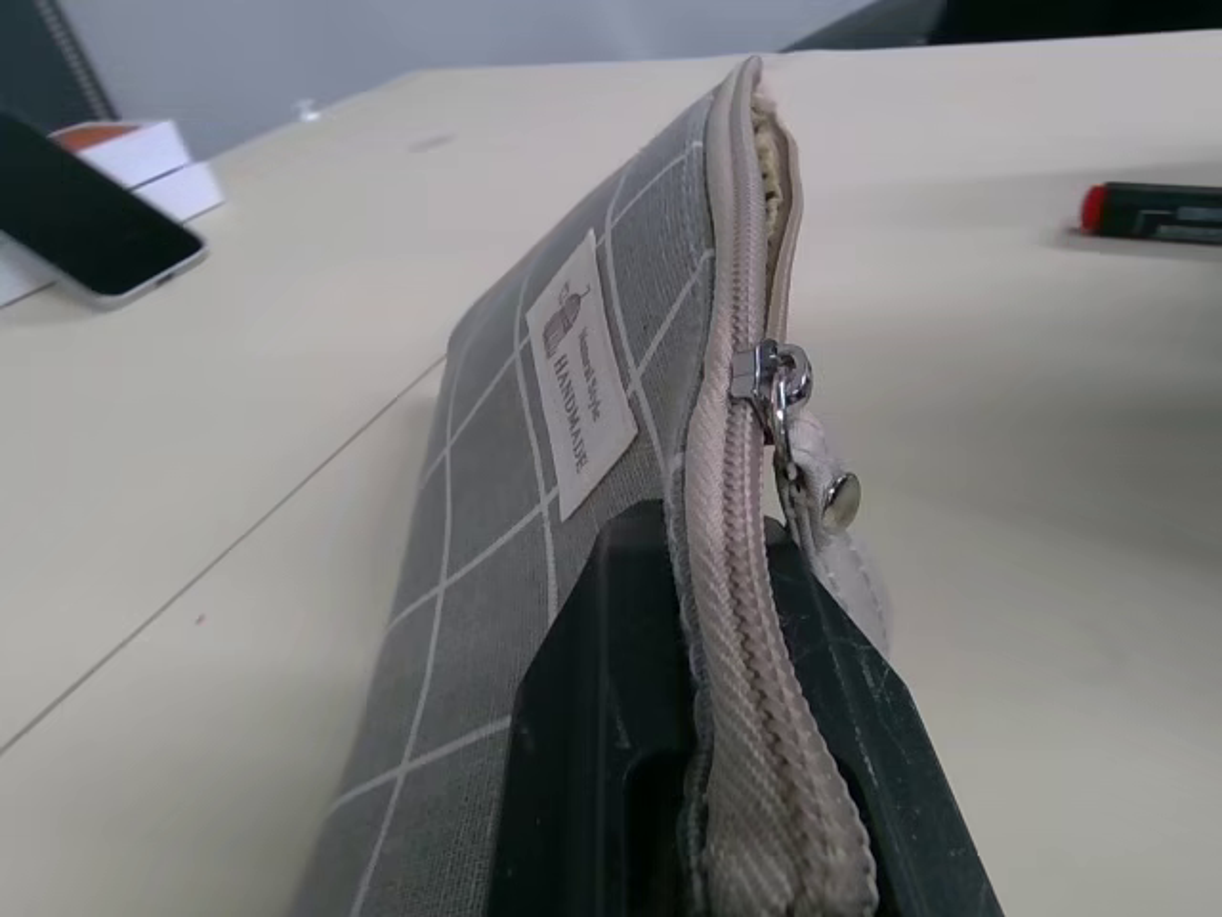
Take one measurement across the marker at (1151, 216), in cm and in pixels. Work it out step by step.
Actual span ≈ 1.8 cm
Endpoints: (1150, 238), (1153, 186)
Apparent span = sqrt((1153 - 1150)^2 + (238 - 186)^2) = 52 px
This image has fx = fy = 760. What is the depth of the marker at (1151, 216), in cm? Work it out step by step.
Distance from the camera = focal length * actual span / apparent span = 760 * 1.8 / 52 = 26.3 cm
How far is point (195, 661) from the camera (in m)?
0.186
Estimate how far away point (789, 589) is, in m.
0.067
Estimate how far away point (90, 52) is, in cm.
78.9
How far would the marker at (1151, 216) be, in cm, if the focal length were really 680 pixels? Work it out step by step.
Distance from the camera = focal length * actual span / apparent span = 680 * 1.8 / 52 = 23.5 cm
